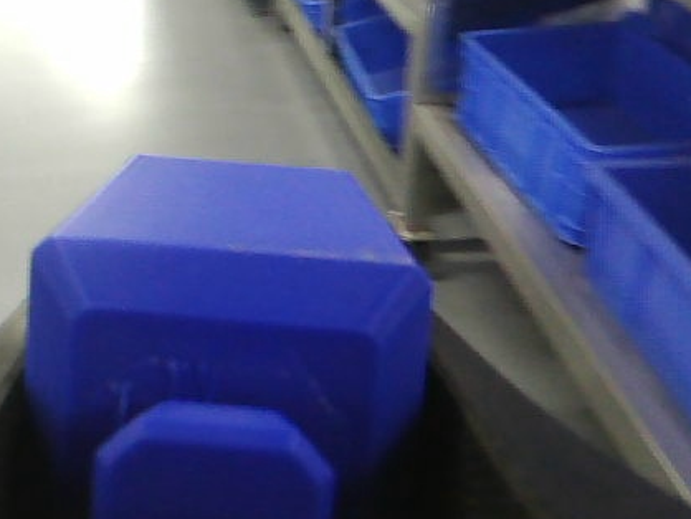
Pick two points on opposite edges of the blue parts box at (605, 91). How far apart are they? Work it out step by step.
Actual size ≈ 33.3 cm
Edge pixels: (490, 157), (674, 53)
Apparent size = √((674 − 490)² + (157 − 53)²) = 211 px
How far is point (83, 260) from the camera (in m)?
0.09
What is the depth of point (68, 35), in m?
2.90
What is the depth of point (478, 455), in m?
0.08
